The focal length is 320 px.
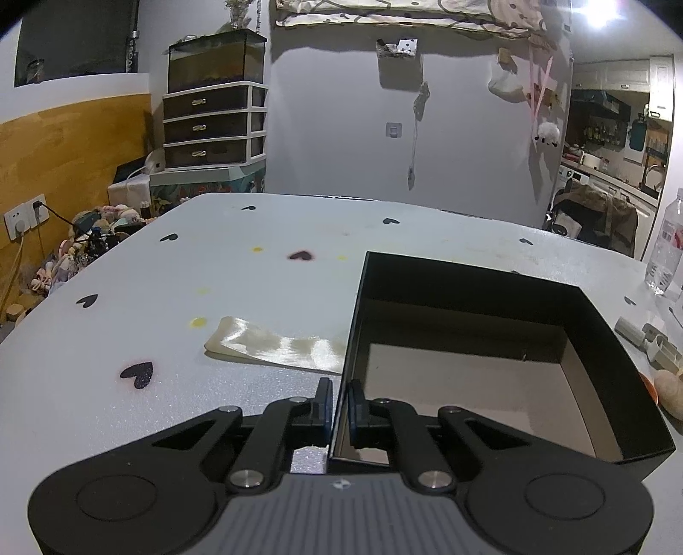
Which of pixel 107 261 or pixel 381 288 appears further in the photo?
pixel 107 261

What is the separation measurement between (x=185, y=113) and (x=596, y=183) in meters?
2.754

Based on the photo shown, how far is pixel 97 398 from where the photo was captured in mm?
178

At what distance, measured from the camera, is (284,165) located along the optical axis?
1102mm

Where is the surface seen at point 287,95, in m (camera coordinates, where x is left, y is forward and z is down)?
(0.195, 0.947, -0.779)

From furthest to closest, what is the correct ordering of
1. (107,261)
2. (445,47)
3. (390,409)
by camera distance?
(445,47), (107,261), (390,409)

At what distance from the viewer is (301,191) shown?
114.9 cm

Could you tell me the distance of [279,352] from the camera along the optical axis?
0.786 ft

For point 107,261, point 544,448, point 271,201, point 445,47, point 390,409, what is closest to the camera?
point 544,448

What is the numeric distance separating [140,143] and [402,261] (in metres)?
1.321

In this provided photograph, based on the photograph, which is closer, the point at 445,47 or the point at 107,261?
the point at 107,261

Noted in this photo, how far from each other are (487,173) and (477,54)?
1.500 ft

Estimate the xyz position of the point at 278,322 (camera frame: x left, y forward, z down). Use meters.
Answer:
(0.054, 0.274, 0.009)

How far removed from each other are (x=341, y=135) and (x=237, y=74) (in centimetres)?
43.2

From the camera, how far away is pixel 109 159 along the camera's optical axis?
844 millimetres

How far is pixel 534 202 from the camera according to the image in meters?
1.022

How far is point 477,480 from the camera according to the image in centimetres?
5.5

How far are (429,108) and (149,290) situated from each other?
105.2 cm

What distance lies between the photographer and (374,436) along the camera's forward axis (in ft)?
0.306

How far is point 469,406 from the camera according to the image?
204mm

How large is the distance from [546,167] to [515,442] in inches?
50.32

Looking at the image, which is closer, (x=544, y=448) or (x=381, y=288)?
(x=544, y=448)

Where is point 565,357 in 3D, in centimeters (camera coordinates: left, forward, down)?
(-20.3, 23.5, 4.1)
